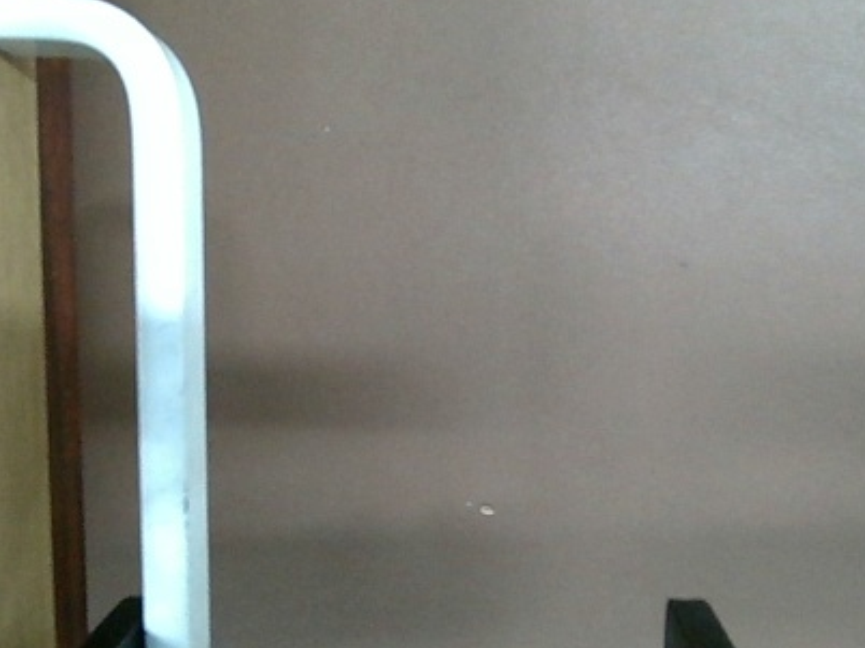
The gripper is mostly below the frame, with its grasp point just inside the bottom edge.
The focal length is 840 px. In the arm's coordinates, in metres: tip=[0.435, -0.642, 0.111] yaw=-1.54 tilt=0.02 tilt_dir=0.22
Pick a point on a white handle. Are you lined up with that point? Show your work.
White handle: at (31, 22)
Spot straight below the gripper: (443, 485)
Offset right in the image: about -0.057 m
Offset up in the image: about 0.114 m
Image right, in the arm's axes = (cos(yaw), sin(yaw)) = (cos(-1.54), sin(-1.54)) = (0.031, -1.000)
Image up, in the arm's axes = (-sin(yaw), cos(yaw)) = (1.000, 0.031)
Move = offset right * image right + offset up * image up = -0.057 * (0.031, -1.000) + 0.114 * (1.000, 0.031) = (0.112, 0.061) m
Goal = tip + move = (0.435, -0.642) + (0.112, 0.061) = (0.547, -0.581) m
Length of the move = sqrt(0.112^2 + 0.061^2) = 0.128 m
Lined up (within 0.02 m)? 0.128 >= 0.02, so no
